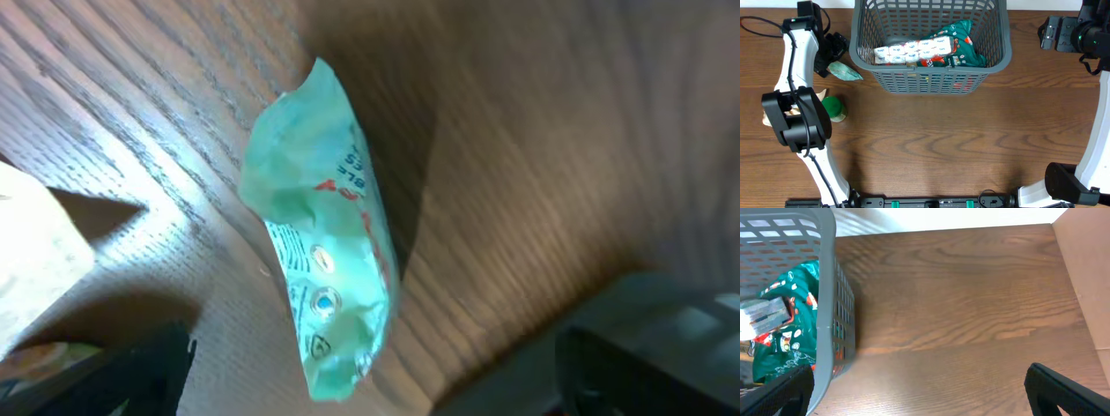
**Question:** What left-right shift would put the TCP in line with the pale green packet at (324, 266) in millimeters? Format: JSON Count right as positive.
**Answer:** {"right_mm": -18}

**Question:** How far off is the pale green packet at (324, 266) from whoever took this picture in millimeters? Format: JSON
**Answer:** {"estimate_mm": 147}

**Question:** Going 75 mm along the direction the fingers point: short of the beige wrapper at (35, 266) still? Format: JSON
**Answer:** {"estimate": false}

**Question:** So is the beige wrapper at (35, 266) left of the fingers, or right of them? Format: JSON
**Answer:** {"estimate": "left"}

